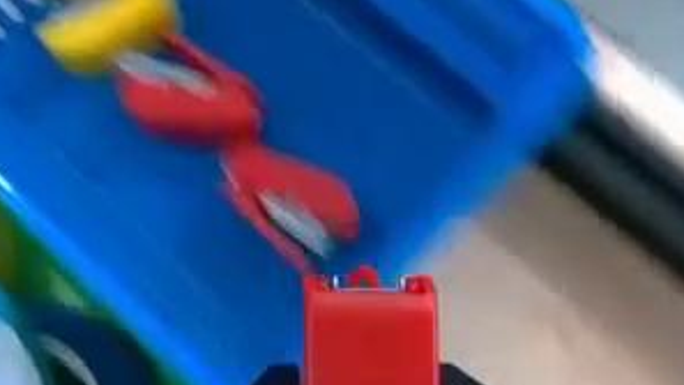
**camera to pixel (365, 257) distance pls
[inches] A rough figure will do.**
Close to 8 inches.

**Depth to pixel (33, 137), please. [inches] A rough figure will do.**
Roughly 8 inches from the viewpoint.

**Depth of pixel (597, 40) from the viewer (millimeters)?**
Maybe 222 millimeters.

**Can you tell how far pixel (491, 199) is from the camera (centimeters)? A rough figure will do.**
It's about 22 centimeters away.

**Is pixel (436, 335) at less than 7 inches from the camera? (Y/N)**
Y

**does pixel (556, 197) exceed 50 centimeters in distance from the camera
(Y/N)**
N

